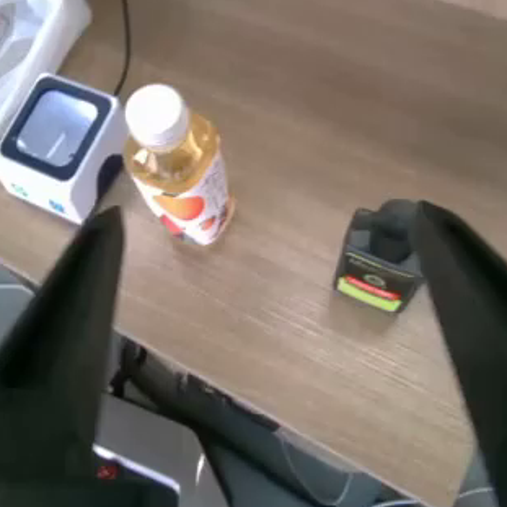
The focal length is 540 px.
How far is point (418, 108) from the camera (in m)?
0.54
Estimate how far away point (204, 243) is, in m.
0.49
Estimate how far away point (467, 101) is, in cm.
53.6
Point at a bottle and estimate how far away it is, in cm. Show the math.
Location: (171, 155)
Endpoints: (137, 187), (220, 141)
Apparent size = sqrt((220 - 137)^2 + (187 - 141)^2) = 95 px
True size: about 6.8 cm
Depth = focal length * true size / apparent size = 540 * 6.8 / 95 = 38.7 cm
